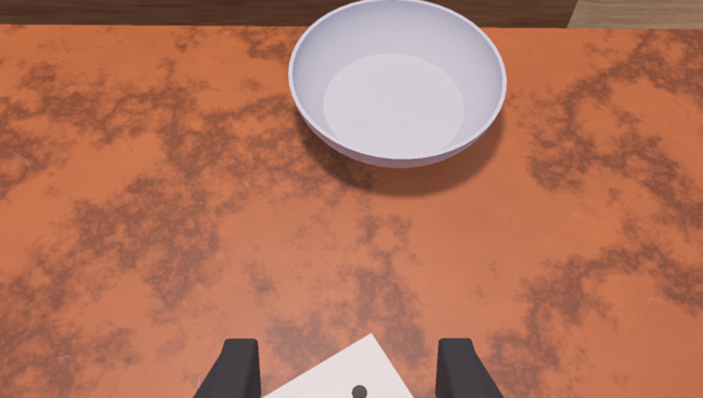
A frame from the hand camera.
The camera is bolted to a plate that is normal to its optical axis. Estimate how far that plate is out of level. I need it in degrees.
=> 32 degrees
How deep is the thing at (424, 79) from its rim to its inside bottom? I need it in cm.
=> 2.6cm
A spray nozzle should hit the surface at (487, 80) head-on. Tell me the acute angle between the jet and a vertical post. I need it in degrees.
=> 61 degrees
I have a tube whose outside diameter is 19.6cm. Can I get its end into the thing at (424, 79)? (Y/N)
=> N
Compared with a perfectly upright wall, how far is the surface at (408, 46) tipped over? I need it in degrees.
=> 44 degrees
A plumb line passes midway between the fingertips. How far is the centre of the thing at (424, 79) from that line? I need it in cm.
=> 18.3cm
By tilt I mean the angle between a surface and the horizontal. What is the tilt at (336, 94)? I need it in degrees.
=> 0 degrees
